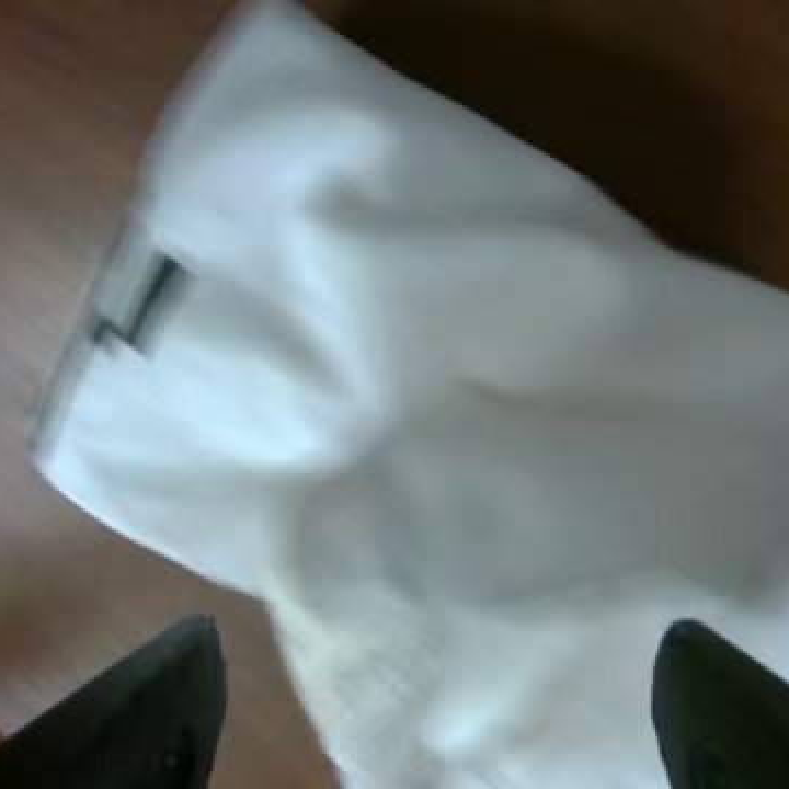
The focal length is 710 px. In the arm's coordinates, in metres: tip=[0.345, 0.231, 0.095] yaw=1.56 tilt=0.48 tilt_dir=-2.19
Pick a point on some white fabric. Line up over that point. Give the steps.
White fabric: pixel (472, 426)
Spot straight below the gripper: (535, 536)
Gap right in the picture ≈ -0.014 m
Gap up in the picture ≈ 0.020 m
Picture right, in the arm's axes = (cos(yaw), sin(yaw)) = (cos(1.56), sin(1.56)) = (0.011, 1.000)
Picture up, in the arm's axes = (-sin(yaw), cos(yaw)) = (-1.000, 0.011)
Move = gap right * picture right + gap up * picture up = -0.014 * (0.011, 1.000) + 0.020 * (-1.000, 0.011) = (-0.020, -0.014) m
Target = tip + move = (0.345, 0.231) + (-0.020, -0.014) = (0.325, 0.217) m
Length of the move = sqrt((-0.020)^2 + (-0.014)^2) = 0.024 m
Lined up already (within 0.02 m)? 0.024 >= 0.02, so no
